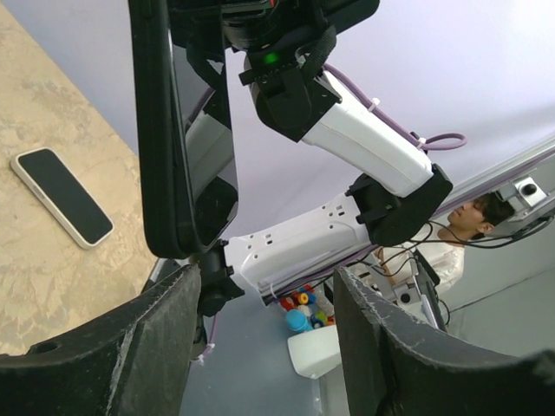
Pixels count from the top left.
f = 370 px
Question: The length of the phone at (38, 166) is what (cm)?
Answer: Approx. 15.1 cm

